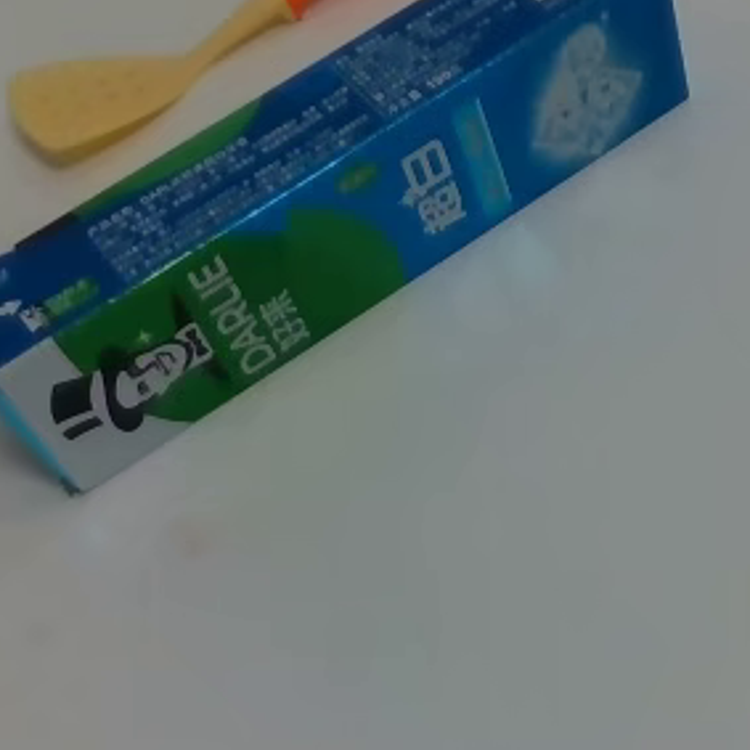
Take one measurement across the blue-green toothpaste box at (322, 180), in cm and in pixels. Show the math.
Physical span: about 7.1 cm
Edges: (268, 91), (391, 292)
Span in pixels = sqrt((391 - 268)^2 + (292 - 91)^2) = 236 px
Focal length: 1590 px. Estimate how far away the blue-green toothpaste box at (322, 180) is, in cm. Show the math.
Depth = focal length * physical span / span in pixels = 1590 * 7.1 / 236 = 47.8 cm
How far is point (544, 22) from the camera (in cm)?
49.7
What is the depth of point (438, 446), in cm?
48.1
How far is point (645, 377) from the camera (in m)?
0.490
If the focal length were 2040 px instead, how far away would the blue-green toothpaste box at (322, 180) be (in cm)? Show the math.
Depth = focal length * physical span / span in pixels = 2040 * 7.1 / 236 = 61.4 cm
